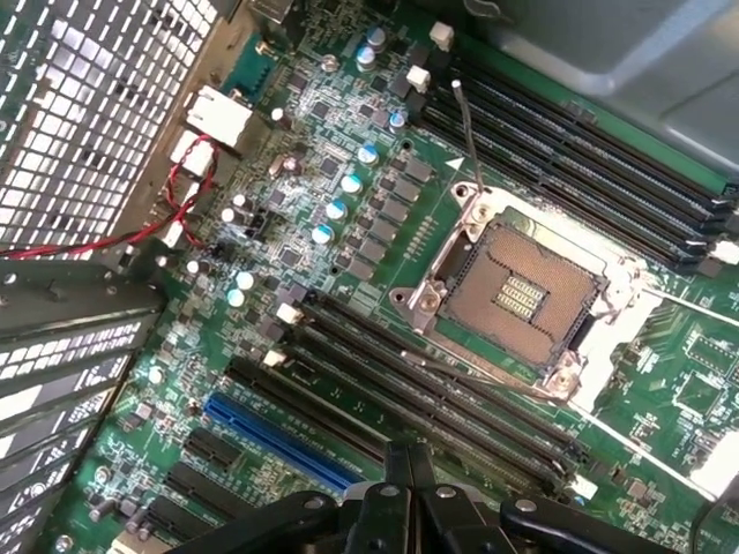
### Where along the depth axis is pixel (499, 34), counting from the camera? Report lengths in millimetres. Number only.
199

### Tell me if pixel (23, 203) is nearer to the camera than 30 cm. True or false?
true

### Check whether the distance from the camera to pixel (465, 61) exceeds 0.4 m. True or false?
false

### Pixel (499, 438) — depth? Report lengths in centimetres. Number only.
21

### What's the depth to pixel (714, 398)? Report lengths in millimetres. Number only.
204

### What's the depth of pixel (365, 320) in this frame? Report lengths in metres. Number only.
0.21

